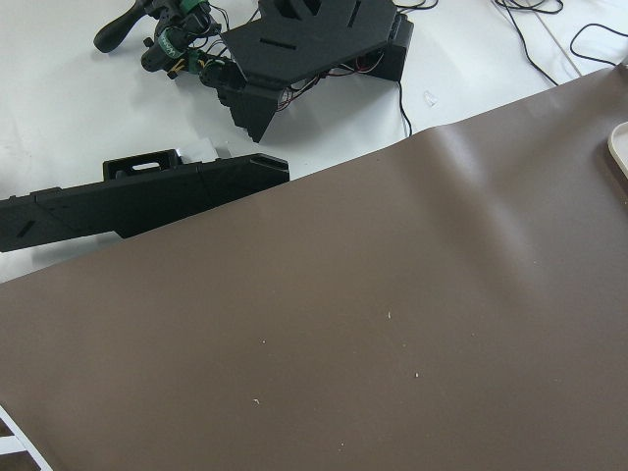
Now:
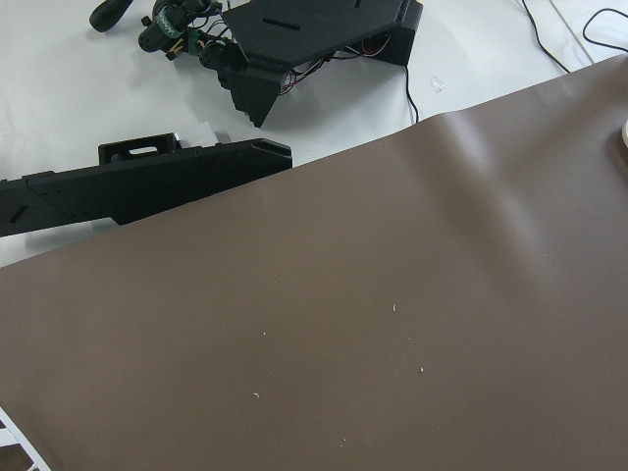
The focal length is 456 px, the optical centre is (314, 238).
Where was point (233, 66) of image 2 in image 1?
[231, 84]
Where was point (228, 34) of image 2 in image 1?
[227, 54]
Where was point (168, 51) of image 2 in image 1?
[169, 70]
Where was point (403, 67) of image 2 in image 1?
[396, 82]
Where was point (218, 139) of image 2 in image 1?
[218, 155]
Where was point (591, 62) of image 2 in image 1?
[578, 75]
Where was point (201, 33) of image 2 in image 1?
[201, 53]
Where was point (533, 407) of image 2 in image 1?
[526, 411]
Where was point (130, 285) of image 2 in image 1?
[133, 296]
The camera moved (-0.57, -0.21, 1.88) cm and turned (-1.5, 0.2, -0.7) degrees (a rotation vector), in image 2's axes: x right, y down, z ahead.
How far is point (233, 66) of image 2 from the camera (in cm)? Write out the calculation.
Match in image 1: (231, 84)
Lens distortion: small
Corrected for the turn = (231, 84) rotated by (1.5, -0.2, 0.7) degrees = (231, 69)
Shift in y = 69 - 66 = 3 px, too small to triangulate
Depth by eye: about 61.4 cm
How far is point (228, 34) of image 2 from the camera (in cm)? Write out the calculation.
Match in image 1: (227, 54)
Lens distortion: small
Corrected for the turn = (227, 54) rotated by (1.5, -0.2, 0.7) degrees = (227, 39)
Shift in y = 39 - 34 = 5 px, too small to triangulate
Depth by eye: about 70.5 cm
